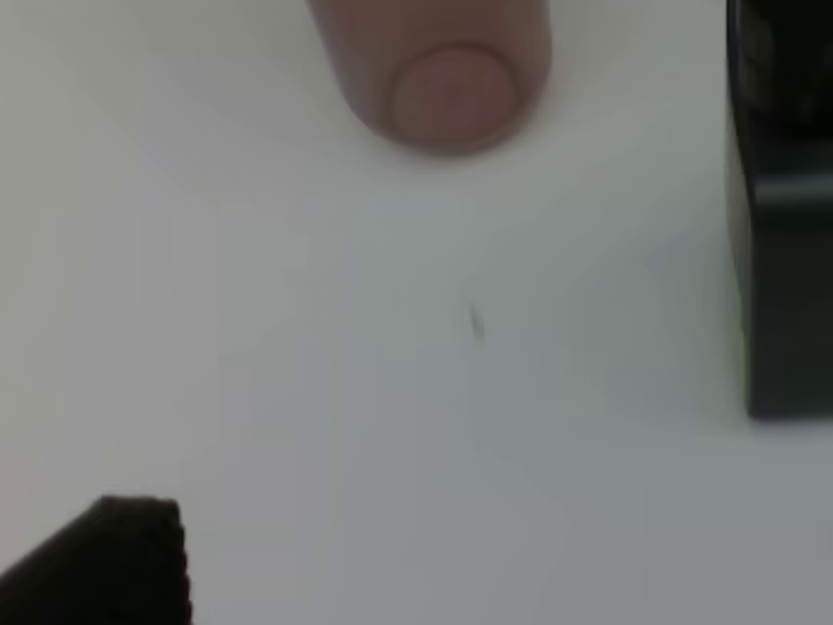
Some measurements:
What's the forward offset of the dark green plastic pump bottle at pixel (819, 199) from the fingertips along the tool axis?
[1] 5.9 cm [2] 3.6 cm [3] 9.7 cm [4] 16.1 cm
[4] 16.1 cm

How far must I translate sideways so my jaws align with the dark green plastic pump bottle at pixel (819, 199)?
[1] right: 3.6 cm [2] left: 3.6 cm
[1] right: 3.6 cm

